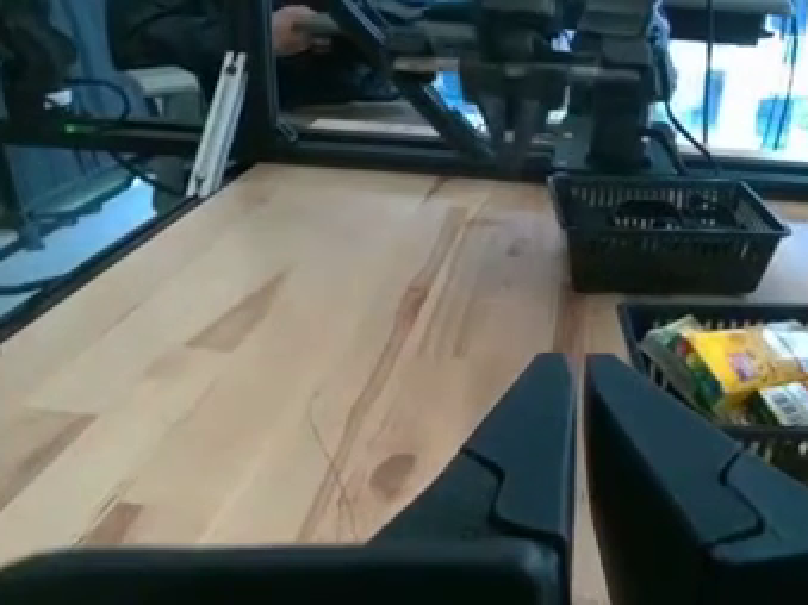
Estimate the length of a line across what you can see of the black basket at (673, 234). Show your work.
True size ≈ 14.6 cm
Edge pixels: (565, 233), (784, 237)
Size in pixels = √((784 − 565)² + (237 − 233)²) = 219 px
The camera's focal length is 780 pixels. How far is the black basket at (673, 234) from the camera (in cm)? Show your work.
Depth = focal length × true size ÷ size in pixels = 780 × 14.6 ÷ 219 = 52.0 cm
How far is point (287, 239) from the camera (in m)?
0.60
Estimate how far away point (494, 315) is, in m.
0.50
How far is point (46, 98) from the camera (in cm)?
79.2
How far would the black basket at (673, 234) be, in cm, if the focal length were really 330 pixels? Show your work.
Depth = focal length × true size ÷ size in pixels = 330 × 14.6 ÷ 219 = 22.0 cm
